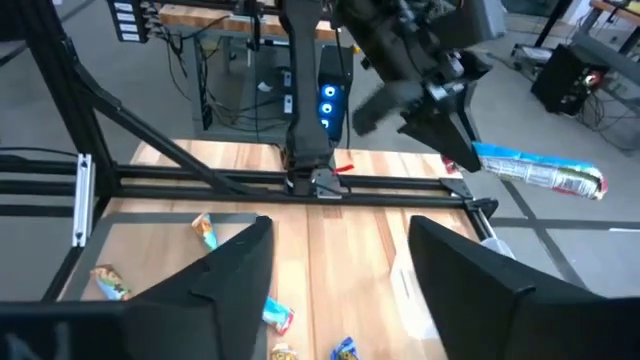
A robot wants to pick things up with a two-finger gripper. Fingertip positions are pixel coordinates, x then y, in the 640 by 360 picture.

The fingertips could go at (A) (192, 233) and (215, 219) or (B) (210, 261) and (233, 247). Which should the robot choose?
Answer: A

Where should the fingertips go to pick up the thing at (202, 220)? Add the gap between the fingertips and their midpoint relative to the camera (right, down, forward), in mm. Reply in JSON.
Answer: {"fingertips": [[195, 239], [218, 227]], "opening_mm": 45, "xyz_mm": [-197, 97, 578]}

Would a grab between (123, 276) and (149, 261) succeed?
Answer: No

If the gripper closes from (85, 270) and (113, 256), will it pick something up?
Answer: No

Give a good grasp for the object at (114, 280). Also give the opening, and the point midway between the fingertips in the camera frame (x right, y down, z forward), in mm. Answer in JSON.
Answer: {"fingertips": [[96, 297], [129, 276]], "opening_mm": 49, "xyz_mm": [-307, 163, 486]}

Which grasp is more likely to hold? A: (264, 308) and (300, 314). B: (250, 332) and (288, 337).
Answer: A

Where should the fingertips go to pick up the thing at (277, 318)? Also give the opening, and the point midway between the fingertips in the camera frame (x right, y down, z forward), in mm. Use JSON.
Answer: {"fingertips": [[262, 318], [299, 321]], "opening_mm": 56, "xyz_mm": [-55, 211, 483]}

